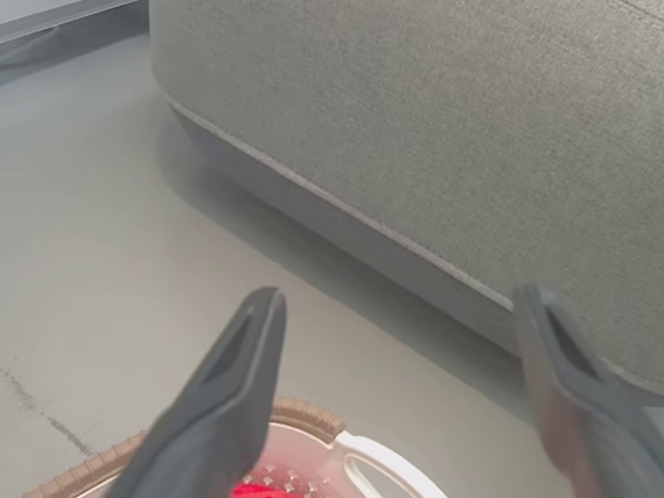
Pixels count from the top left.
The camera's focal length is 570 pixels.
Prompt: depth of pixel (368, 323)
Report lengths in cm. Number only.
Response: 54.3

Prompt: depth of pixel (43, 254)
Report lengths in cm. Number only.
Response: 54.3

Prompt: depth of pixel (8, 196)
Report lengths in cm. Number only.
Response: 58.7

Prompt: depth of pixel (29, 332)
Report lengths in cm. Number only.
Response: 48.8

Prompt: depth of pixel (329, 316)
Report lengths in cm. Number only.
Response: 54.2

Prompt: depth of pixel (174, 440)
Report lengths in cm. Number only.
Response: 7.7

